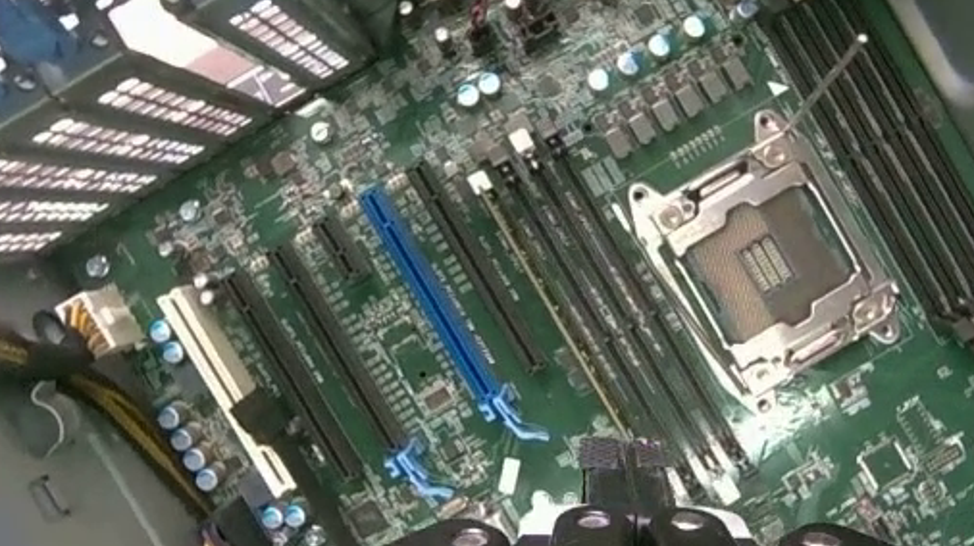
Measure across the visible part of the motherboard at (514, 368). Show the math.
True size ≈ 30.4 cm
Edges: (264, 522), (941, 106)
Size in the image = √((941 − 264)² + (522 − 106)²) = 795 px
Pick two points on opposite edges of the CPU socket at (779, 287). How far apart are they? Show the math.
True size ≈ 8.4 cm
Edges: (711, 169), (821, 359)
Size in the image = √((821 − 711)² + (359 − 169)²) = 220 px
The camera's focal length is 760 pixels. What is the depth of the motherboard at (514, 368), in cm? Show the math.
Distance from the camera = focal length × true size ÷ size in the image = 760 × 30.4 ÷ 795 = 29.1 cm
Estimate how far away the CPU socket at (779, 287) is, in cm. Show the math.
Distance from the camera = focal length × true size ÷ size in the image = 760 × 8.4 ÷ 220 = 29.0 cm
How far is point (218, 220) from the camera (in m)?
0.288
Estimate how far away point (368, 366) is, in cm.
29.1
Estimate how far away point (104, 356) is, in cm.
27.8
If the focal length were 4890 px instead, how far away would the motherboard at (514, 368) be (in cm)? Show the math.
Distance from the camera = focal length × true size ÷ size in the image = 4890 × 30.4 ÷ 795 = 187.0 cm
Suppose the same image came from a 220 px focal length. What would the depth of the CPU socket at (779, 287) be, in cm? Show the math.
Distance from the camera = focal length × true size ÷ size in the image = 220 × 8.4 ÷ 220 = 8.4 cm
